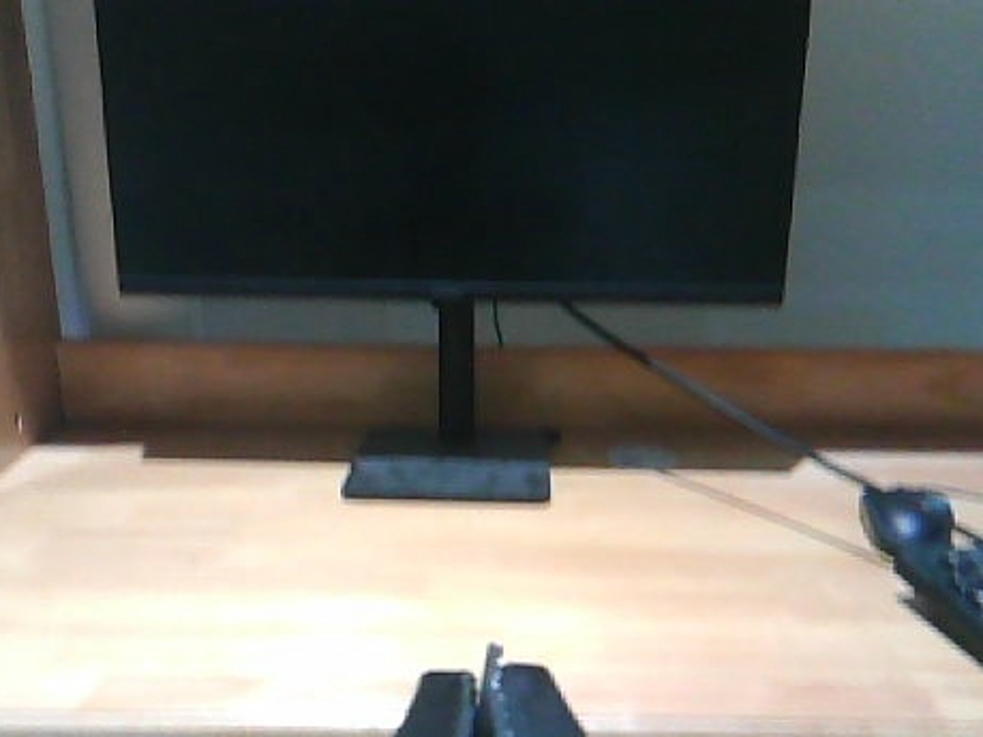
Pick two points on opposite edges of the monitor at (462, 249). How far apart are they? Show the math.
True size ~ 53.3 cm
Endpoints: (116, 249), (787, 249)
Size in the image = 787 - 116 = 671 px
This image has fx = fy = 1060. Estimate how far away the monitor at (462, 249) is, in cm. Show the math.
Depth = focal length * true size / size in the image = 1060 * 53.3 / 671 = 84.2 cm
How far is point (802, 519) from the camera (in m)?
0.845
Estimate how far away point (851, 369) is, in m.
1.045
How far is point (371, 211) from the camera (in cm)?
84.2
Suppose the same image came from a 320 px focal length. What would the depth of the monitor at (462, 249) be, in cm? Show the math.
Depth = focal length * true size / size in the image = 320 * 53.3 / 671 = 25.4 cm
